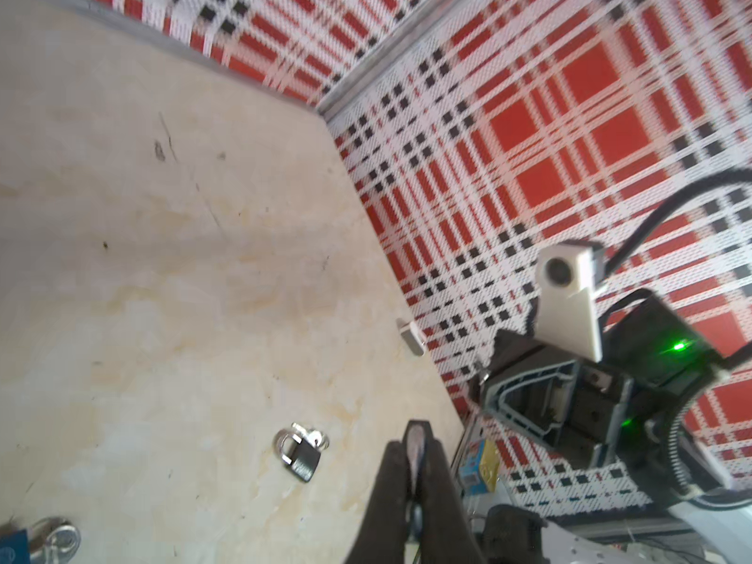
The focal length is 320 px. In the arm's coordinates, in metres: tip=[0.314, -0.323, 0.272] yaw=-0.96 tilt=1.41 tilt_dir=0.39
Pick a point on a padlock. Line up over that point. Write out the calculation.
Padlock: pixel (305, 461)
Spot straight below the gripper: below the picture
Offset right in the picture ≈ 0.139 m
Offset up in the picture ≈ 0.093 m
Picture right, in the arm's axes = (cos(yaw), sin(yaw)) = (cos(-0.96), sin(-0.96)) = (0.574, -0.819)
Picture up, in the arm's axes = (-sin(yaw), cos(yaw)) = (0.819, 0.574)
Move = offset right × picture right + offset up × picture up = 0.139 × (0.574, -0.819) + 0.093 × (0.819, 0.574) = (0.156, -0.060) m
New position = tip + move = (0.314, -0.323) + (0.156, -0.060) = (0.470, -0.383) m
Distance to move = √(0.156² + (-0.060)²) = 0.167 m
Lined up before moving (within 0.02 m)? 0.167 ≥ 0.02, so no
